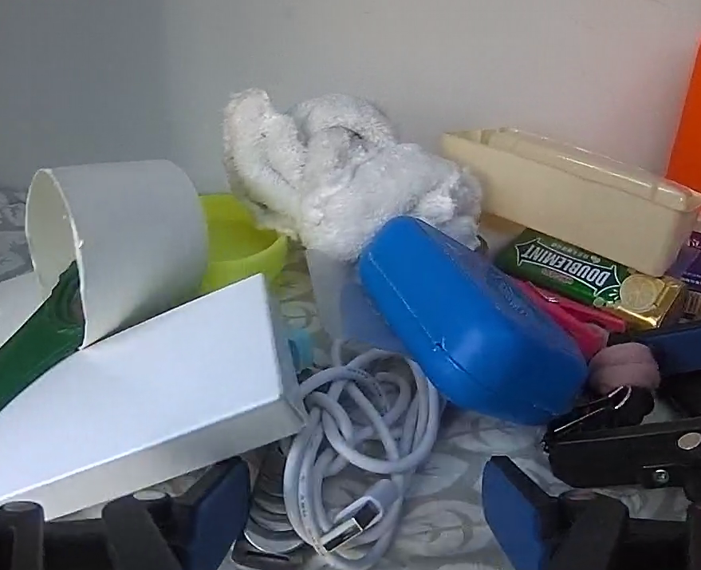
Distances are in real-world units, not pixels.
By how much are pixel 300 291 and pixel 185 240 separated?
0.175ft

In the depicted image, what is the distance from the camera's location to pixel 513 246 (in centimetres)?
20.5

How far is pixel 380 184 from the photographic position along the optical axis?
17.6cm

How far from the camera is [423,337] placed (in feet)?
0.474

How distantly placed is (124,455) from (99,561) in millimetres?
44

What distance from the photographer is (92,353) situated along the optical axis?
14.8 centimetres

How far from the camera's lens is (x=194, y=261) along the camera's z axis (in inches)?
6.43

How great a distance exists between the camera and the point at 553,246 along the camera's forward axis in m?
0.203

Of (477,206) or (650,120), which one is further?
(650,120)

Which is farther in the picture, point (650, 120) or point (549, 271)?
point (650, 120)

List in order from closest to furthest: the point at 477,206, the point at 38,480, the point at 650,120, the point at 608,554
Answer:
1. the point at 608,554
2. the point at 38,480
3. the point at 477,206
4. the point at 650,120

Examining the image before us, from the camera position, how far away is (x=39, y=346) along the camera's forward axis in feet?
0.490

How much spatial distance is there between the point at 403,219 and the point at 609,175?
0.078 metres

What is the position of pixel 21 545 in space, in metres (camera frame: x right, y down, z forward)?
(-0.049, 0.037, 0.074)

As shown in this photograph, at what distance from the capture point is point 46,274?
0.636 feet

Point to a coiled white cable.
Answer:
(351, 446)

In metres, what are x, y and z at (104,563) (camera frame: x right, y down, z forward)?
(-0.037, 0.041, 0.078)
